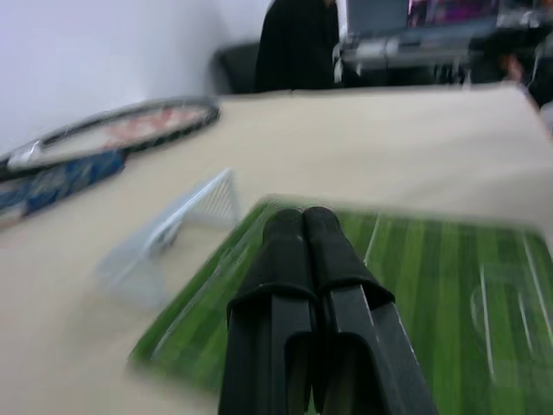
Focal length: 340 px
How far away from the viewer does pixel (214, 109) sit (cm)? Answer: Close to 70.2 centimetres.
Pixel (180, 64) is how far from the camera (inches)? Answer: The depth is 33.5 inches.
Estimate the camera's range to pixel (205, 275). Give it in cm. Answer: I'd say 26.5 centimetres.
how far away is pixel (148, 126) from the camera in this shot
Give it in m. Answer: About 0.662 metres from the camera.
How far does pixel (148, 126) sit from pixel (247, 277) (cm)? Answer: Approximately 66.4 centimetres.
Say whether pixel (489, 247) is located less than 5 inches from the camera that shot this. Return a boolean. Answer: false
